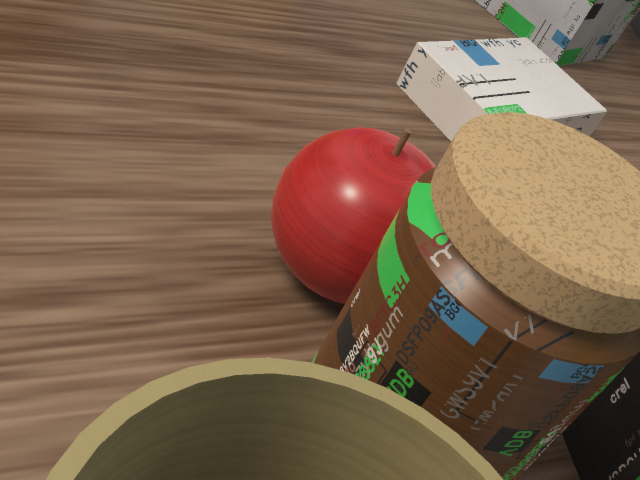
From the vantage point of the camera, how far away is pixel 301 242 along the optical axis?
0.29 metres

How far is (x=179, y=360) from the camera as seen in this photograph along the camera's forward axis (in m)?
0.28

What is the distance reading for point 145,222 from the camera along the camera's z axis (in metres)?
0.31

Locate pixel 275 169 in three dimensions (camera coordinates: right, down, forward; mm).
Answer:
(-19, -30, 365)

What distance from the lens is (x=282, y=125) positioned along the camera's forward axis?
390mm

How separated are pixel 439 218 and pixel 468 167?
0.043 feet

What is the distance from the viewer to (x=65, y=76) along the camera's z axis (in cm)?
35.8

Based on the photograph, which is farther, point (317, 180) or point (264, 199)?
point (264, 199)

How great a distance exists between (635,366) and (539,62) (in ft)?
0.77

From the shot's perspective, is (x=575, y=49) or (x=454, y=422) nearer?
(x=454, y=422)

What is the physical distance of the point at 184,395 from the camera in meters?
0.13

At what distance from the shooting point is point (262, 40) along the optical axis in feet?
1.43

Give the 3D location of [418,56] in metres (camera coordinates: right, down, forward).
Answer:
(0.050, -0.093, 0.439)

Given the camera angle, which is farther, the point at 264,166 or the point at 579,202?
the point at 264,166

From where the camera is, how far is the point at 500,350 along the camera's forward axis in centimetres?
18.4

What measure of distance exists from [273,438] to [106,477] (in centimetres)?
3.0

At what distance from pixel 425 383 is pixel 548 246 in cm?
4.5
